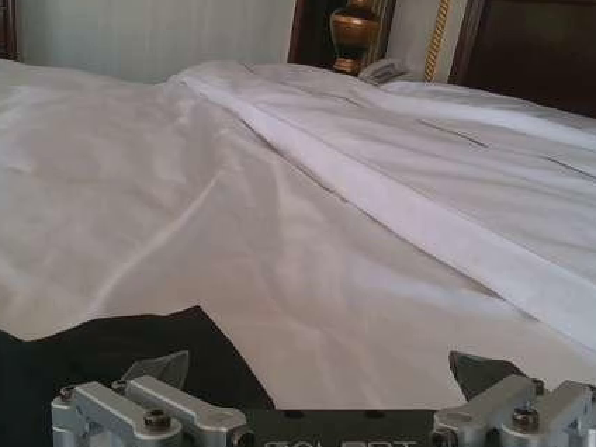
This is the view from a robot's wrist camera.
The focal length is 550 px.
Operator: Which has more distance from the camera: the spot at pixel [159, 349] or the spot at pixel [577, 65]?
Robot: spot at pixel [577, 65]
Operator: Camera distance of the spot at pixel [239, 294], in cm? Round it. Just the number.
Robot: 42
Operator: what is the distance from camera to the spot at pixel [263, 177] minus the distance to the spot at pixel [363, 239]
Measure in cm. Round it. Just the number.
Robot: 14
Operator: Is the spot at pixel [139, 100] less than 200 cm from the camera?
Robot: yes
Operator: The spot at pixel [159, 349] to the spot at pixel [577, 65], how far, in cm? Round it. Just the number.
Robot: 161
